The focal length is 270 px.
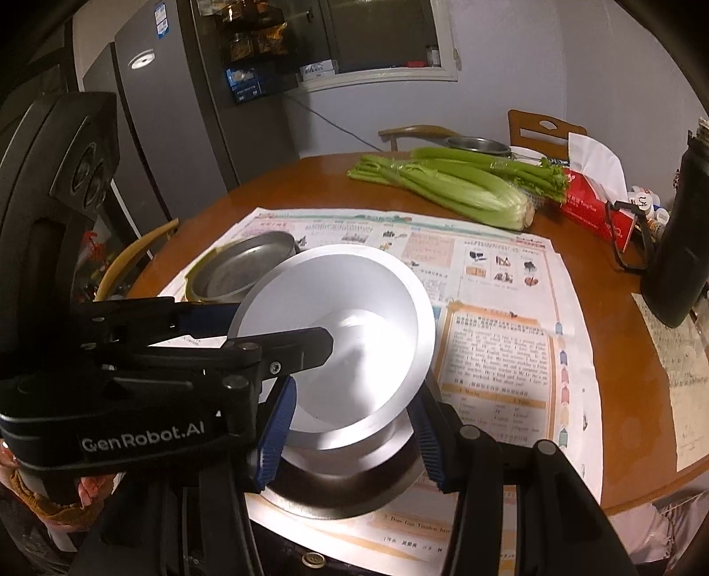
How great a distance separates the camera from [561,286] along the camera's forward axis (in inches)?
10.23

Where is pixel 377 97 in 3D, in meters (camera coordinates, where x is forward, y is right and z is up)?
(1.084, 0.132, 1.094)

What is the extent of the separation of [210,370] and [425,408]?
7.4cm

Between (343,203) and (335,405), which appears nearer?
(335,405)

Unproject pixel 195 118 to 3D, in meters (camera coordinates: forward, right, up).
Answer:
(0.703, -0.587, 0.718)

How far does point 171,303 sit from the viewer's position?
128 mm

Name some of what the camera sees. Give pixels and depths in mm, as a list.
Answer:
- steel bowl (346,496): 127 mm
- fridge (169,124): 725 mm
- white bowl (341,328): 165 mm

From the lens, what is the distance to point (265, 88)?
0.790m

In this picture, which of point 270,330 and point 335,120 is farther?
point 335,120

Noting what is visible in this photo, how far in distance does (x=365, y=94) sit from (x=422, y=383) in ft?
4.944

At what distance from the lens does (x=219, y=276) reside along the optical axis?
0.333 metres

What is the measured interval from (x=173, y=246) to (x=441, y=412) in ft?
2.013

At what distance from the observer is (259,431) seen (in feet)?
0.252

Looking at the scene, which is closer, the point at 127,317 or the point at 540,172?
the point at 127,317

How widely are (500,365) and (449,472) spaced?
7.02 inches

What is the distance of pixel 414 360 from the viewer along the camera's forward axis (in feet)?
0.351

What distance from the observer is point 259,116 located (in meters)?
1.007

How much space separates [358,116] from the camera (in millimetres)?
1190
